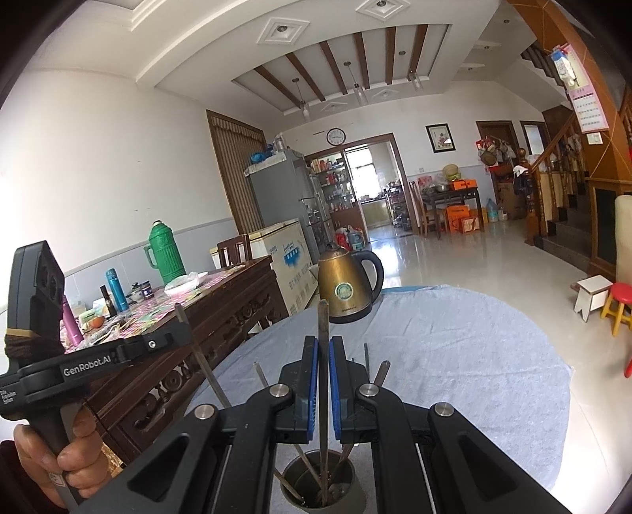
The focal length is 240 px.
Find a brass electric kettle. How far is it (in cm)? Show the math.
Pixel: (343, 280)
Opposite edges: (338, 245), (364, 316)
Size in pixels = sqrt((364 - 338)^2 + (316 - 245)^2) = 76 px
Real size ≈ 22.5 cm
Depth = focal length * real size / size in pixels = 240 * 22.5 / 76 = 71.1 cm
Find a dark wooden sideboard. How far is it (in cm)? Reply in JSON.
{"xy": [134, 404], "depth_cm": 37.3}
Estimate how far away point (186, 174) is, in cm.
189.8
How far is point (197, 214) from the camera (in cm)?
202.8
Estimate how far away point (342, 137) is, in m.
4.13
